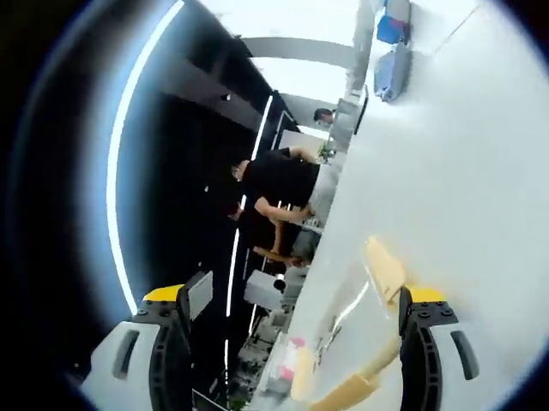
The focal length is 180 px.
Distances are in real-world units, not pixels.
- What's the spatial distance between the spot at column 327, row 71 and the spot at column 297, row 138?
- Roughly 2.81 m in a straight line.
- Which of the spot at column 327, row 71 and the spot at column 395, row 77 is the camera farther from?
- The spot at column 327, row 71.
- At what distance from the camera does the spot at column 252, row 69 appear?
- Roughly 2.87 m from the viewpoint.
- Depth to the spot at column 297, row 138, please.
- It's roughly 5.27 m from the lens.
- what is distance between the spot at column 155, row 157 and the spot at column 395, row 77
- approx 2.62 m
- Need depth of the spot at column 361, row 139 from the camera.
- Somewhere near 0.60 m.
